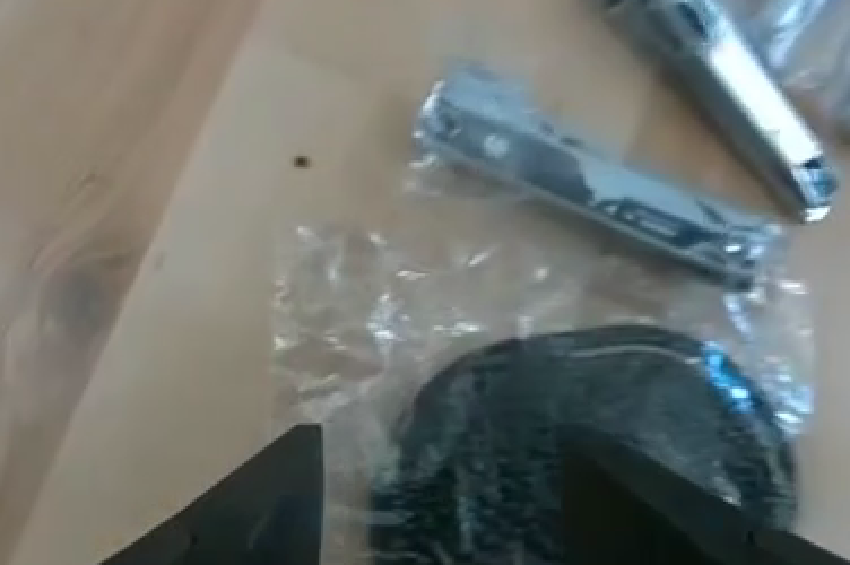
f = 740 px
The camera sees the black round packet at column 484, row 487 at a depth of 5.8 in.
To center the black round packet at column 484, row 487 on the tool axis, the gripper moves 0.4 in right and 1.0 in down.
